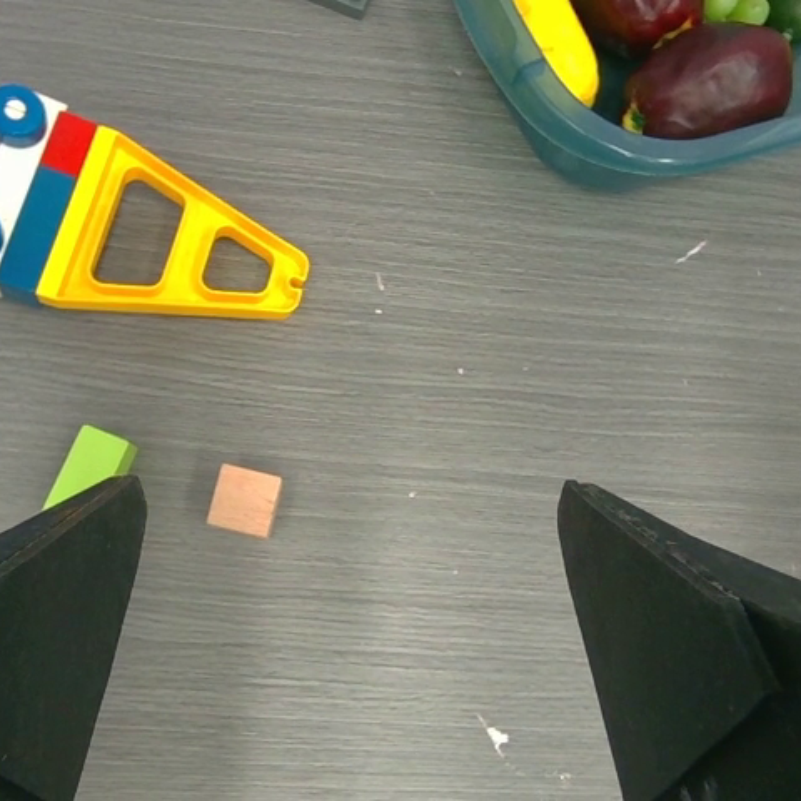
A straight line from the green block at [99, 458] to the brown cube at [246, 488] would be 73mm long.
The green block at [99, 458] has a depth from the camera of 348mm.
To fit around the brown cube at [246, 488], the fingers should spread 30mm.
The camera sees the brown cube at [246, 488] at a depth of 346mm.
